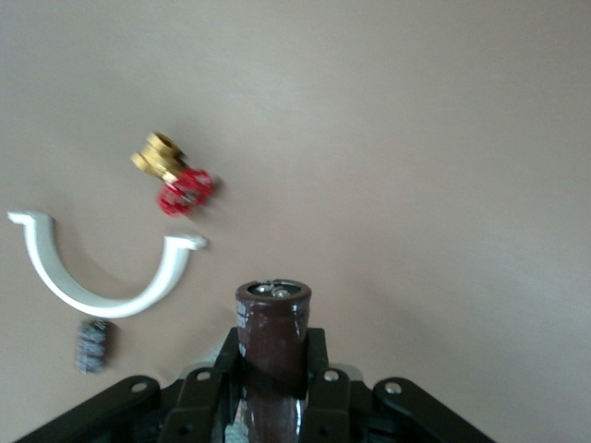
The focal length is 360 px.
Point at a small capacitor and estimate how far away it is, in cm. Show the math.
Pixel: (93, 345)
Endpoints: (87, 372), (97, 319)
Apparent span = sqrt((97 - 87)^2 + (372 - 319)^2) = 54 px
Actual span: about 5.4 cm
Depth = focal length * actual span / apparent span = 360 * 5.4 / 54 = 36.0 cm
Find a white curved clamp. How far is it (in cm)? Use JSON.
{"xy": [102, 305], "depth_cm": 36.0}
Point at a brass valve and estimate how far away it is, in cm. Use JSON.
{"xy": [174, 173], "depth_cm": 31.8}
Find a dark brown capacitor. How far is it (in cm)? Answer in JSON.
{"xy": [274, 323], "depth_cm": 13.2}
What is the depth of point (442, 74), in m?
0.295
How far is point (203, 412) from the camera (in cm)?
9.2
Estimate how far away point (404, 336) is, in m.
0.329
